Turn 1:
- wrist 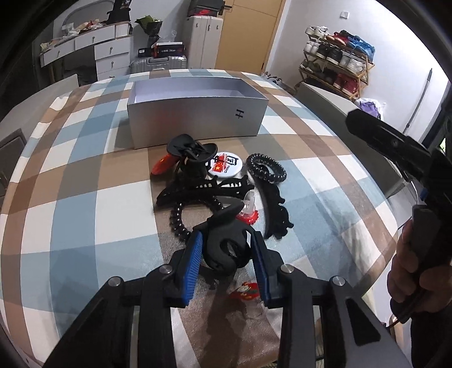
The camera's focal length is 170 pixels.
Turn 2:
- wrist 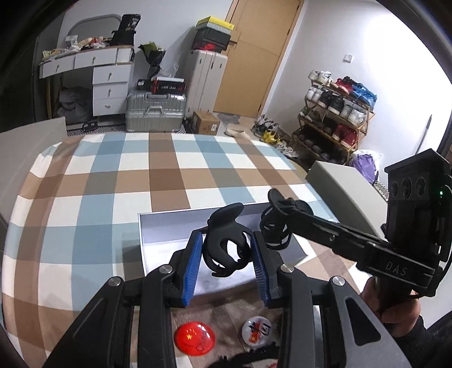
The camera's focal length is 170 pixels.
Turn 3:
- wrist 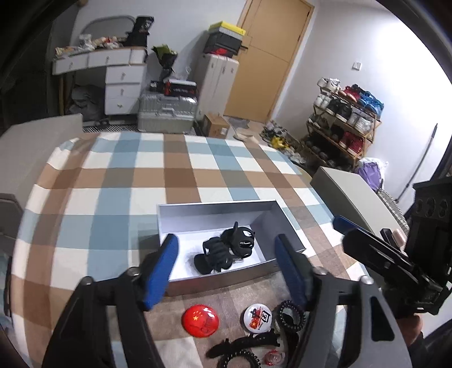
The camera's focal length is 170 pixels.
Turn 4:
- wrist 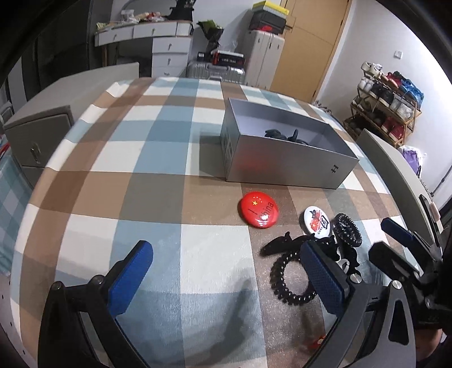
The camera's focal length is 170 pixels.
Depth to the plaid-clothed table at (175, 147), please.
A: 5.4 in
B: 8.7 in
B
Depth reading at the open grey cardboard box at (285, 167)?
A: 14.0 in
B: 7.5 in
B
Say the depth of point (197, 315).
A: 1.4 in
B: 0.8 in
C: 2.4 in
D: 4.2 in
D
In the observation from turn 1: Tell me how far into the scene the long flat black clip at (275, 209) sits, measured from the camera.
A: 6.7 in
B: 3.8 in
A
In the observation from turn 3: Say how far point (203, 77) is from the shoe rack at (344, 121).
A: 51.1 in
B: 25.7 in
A
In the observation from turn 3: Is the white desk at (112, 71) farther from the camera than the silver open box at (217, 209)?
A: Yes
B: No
A
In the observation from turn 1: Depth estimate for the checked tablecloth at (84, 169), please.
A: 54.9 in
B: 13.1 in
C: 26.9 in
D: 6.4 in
D
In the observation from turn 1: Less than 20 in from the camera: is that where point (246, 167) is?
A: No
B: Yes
B
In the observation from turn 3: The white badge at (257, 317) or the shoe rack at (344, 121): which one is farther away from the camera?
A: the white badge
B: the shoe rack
B
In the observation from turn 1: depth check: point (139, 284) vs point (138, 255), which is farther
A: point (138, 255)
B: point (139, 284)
A
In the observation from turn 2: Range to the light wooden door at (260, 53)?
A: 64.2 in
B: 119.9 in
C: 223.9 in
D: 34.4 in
A
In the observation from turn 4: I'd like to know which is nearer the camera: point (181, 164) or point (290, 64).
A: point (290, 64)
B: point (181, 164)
B
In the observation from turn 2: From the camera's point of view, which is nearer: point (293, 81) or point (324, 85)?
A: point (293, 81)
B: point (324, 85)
B
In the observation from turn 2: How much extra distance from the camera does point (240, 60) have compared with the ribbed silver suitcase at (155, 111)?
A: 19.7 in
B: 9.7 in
A
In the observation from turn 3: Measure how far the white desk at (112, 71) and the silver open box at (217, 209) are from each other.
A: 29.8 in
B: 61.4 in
B
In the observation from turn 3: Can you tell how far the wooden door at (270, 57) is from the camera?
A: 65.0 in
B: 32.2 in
A
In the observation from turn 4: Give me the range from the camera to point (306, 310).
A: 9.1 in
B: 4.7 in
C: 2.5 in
B
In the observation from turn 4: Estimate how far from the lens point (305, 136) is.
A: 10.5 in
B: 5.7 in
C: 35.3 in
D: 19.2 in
A
